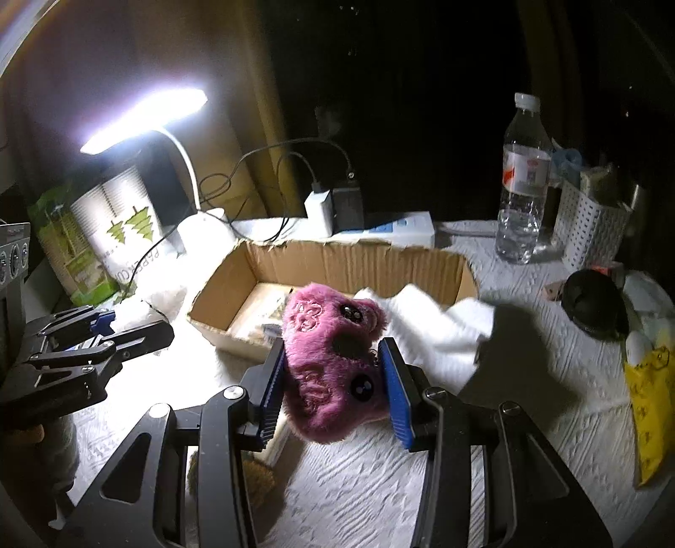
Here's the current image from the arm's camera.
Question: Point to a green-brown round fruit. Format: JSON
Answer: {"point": null}

Question: From the surface at (444, 230), how far is the white cloth at (435, 325)? Report lengths in millimetres. Roughly is fine. Format: JSON
Answer: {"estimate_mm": 254}

Question: Tell me the distance from the viewpoint to the surface at (122, 329). Report lengths in millimetres. Roughly is fine. Format: JSON
Answer: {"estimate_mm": 132}

Question: is there a pink plush toy here
Format: JSON
Answer: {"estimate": true}

Question: I want to know how far the surface at (215, 407) is from the surface at (430, 315). Report lengths in millimetres. Roughly is fine. Format: JSON
Answer: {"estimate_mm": 153}

Question: Which is the more distant of the surface at (251, 130) and the box at (359, 261)? Format: JSON
Answer: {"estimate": "surface at (251, 130)"}

